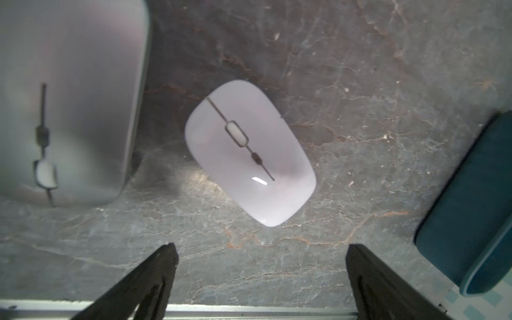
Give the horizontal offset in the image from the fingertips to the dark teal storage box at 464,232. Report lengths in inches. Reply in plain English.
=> The horizontal offset in the image from the tool tip to the dark teal storage box at 464,232 is 9.9 in right.
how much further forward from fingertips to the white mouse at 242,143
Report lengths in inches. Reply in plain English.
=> The along-axis distance from the fingertips to the white mouse at 242,143 works out to 1.4 in.
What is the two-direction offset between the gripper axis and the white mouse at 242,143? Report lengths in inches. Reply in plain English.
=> In gripper coordinates, pointing the fingers straight at the white mouse at 242,143 calls for a shift of 0.4 in left and 1.8 in up.
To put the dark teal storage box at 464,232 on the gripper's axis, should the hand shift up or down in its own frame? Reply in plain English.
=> To aim directly at the dark teal storage box at 464,232, the end effector must shift, in its own frame, down.
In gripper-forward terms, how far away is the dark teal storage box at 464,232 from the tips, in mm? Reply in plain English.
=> The dark teal storage box at 464,232 lies ahead of the gripper tips, along the gripper axis, by 91 mm.
